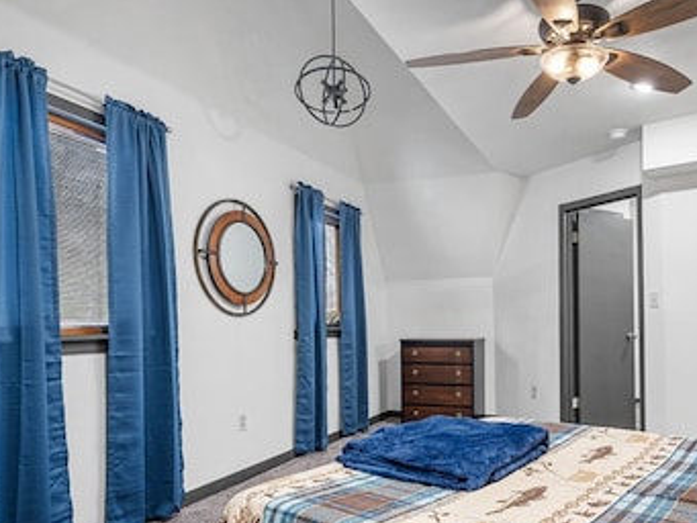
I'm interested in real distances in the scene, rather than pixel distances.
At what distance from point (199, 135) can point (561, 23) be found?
7.63 feet

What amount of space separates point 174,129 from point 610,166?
10.0ft

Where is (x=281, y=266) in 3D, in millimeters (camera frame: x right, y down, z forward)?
(-452, 62, 4095)

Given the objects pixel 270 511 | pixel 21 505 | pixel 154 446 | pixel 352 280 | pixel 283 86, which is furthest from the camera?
pixel 352 280

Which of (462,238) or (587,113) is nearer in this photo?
(587,113)

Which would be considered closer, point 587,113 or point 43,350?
point 43,350

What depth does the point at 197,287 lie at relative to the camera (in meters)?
3.48

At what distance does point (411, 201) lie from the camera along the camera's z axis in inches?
197

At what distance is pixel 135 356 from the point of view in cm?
293

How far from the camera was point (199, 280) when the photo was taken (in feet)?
11.5

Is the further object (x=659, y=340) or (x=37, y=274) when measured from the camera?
(x=659, y=340)

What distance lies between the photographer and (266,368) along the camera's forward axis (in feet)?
12.8

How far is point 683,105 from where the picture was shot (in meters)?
3.08

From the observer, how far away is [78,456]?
275 centimetres

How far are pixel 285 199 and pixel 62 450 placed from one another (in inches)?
88.0

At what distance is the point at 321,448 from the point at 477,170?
8.79ft

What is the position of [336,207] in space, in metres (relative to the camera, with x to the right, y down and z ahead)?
(-0.06, -0.44, 4.81)

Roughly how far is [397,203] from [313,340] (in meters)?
1.63

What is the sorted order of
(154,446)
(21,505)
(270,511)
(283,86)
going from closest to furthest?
(270,511) → (21,505) → (154,446) → (283,86)

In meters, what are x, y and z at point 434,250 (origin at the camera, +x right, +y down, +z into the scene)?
(0.86, -0.09, 5.11)

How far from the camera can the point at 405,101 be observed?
439 centimetres

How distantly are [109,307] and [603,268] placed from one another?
12.0ft

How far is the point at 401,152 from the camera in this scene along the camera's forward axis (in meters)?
4.79
